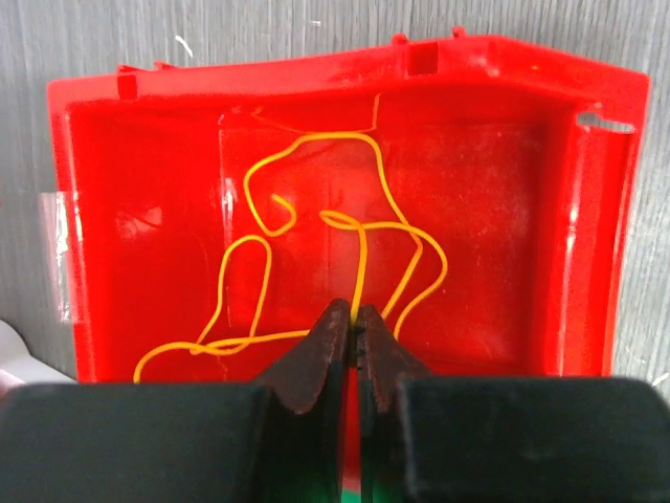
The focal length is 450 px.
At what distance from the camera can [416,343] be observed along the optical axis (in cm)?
19.3

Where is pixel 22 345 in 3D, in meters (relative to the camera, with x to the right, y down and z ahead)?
(-0.202, 0.061, 0.299)

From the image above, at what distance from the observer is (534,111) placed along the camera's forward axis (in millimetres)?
140

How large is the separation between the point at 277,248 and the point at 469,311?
0.089 m

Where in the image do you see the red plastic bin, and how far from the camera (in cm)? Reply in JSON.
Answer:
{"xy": [605, 211], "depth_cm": 12.8}

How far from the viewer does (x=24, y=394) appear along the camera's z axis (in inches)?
1.40

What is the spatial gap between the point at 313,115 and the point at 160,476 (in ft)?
0.532

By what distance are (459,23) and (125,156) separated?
0.132 meters

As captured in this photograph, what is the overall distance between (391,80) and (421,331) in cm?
11.5

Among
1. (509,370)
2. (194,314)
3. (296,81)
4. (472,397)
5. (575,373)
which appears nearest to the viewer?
(472,397)

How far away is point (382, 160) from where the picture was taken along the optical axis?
0.601ft

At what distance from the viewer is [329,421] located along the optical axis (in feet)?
0.256

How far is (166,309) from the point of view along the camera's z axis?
0.188 meters

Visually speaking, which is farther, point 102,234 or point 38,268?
point 38,268

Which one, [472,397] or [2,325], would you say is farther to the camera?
[2,325]

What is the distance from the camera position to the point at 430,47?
0.341 feet

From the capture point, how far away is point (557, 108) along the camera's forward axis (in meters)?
0.128

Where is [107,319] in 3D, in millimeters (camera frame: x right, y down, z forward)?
(-80, 24, 163)
